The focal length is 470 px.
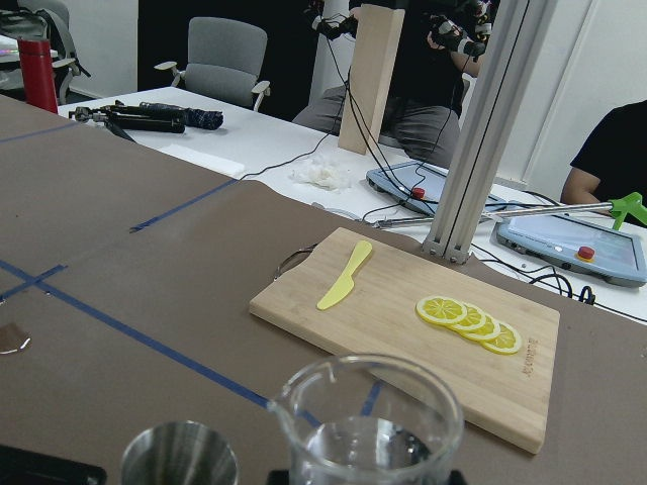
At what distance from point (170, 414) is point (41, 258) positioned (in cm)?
30.0

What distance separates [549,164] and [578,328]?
6.622 feet

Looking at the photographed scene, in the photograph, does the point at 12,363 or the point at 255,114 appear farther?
the point at 255,114

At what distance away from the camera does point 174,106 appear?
1.359 meters

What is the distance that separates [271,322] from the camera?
534 mm

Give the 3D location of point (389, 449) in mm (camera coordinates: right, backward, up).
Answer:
(20, -144, -64)

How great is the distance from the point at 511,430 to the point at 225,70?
8.259ft

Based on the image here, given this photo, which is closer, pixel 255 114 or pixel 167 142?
pixel 167 142

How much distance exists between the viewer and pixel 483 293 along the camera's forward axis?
2.043 ft

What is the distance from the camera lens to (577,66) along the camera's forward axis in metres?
2.169

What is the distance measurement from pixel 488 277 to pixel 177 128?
96.2 cm

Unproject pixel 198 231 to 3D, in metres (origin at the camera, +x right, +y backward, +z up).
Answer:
(-0.185, -0.685, 0.013)

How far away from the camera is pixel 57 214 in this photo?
2.194 ft

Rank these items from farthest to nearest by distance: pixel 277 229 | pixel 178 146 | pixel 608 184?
pixel 608 184 → pixel 178 146 → pixel 277 229

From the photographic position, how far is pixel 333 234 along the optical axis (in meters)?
0.700

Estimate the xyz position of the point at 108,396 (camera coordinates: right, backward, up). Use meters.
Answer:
(-0.195, -0.422, -0.141)

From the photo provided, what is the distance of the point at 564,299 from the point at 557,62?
6.331 ft

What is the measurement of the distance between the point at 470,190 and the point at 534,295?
176mm

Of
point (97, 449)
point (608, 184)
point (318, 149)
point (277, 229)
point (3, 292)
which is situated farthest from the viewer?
point (608, 184)

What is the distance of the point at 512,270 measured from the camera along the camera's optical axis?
3.025ft

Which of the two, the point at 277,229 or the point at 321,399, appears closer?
the point at 321,399

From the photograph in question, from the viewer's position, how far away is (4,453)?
21.6cm

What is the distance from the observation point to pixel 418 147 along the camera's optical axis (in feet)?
5.077
